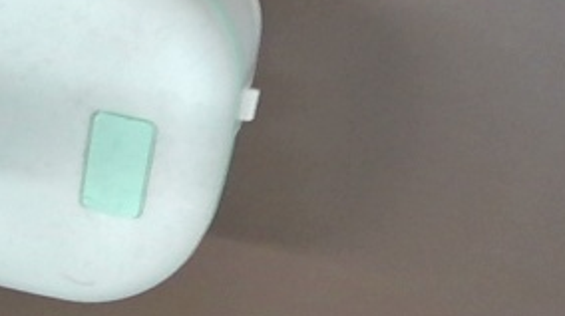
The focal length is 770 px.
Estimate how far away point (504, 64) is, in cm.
45.5
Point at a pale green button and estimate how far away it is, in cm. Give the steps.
Position in the image: (122, 144)
Edges: (86, 160), (149, 169)
Size in pixels = √((149 - 86)² + (169 - 160)²) = 64 px
True size ≈ 2.5 cm
Distance = focal length × true size / size in pixels = 770 × 2.5 / 64 = 30.1 cm
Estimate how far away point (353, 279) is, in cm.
51.3
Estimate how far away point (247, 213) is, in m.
0.508
